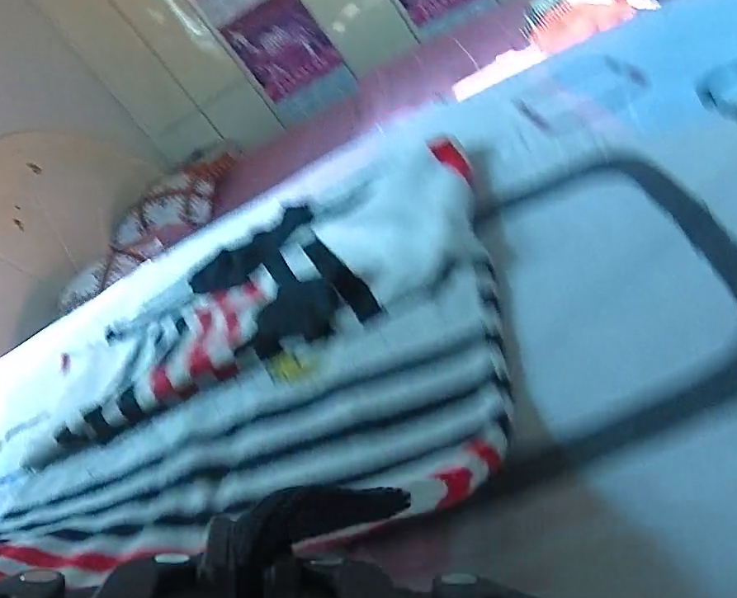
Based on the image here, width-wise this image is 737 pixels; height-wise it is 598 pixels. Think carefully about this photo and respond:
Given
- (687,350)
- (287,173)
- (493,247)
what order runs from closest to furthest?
(687,350) → (493,247) → (287,173)

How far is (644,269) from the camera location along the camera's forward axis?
0.306m

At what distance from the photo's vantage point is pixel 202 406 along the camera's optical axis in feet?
1.386

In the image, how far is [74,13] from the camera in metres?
2.470

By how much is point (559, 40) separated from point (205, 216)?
126.6cm

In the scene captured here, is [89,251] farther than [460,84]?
Yes

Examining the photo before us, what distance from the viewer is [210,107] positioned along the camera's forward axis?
109.83 inches

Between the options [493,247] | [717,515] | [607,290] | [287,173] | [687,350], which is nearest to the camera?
[717,515]

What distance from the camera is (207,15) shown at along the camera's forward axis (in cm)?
254.7

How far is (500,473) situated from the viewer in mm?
254

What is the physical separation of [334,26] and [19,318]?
1849 mm

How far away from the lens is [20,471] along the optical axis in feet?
1.753

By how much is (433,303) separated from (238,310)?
0.598ft

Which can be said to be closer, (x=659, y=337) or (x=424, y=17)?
(x=659, y=337)

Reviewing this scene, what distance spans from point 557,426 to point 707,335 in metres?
0.084

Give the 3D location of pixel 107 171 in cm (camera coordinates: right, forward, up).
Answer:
(-104.3, 233.6, 55.0)

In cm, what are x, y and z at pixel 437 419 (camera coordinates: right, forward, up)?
(3.4, 29.7, -5.8)

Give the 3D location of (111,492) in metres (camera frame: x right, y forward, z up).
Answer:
(-0.182, 0.396, -0.136)

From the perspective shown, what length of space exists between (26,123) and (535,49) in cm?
184.8

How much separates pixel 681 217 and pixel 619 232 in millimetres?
40

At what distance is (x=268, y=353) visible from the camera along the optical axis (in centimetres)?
42.6

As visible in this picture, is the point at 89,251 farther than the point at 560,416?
Yes

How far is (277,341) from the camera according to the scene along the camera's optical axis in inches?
16.92
